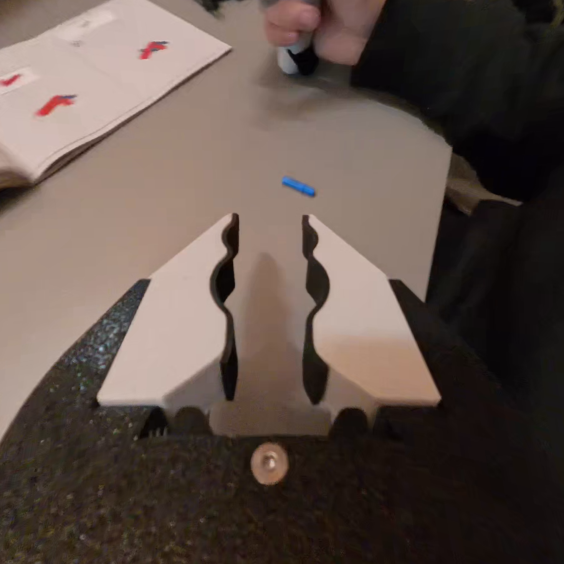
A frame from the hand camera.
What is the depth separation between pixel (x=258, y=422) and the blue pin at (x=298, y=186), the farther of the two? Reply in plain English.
The blue pin at (x=298, y=186) is 4.6 centimeters farther back.

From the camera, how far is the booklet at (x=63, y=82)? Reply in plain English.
Its depth is about 22.1 centimeters.

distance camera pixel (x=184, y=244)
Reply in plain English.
18.9 centimeters or so.

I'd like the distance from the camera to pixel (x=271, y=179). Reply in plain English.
It's roughly 21.4 centimeters from the lens.

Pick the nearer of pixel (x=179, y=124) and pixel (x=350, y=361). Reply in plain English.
Pixel (x=350, y=361) is closer to the camera.

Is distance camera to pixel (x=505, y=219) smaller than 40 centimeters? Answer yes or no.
yes

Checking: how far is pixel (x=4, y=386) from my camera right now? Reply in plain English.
Maybe 15.3 centimeters.

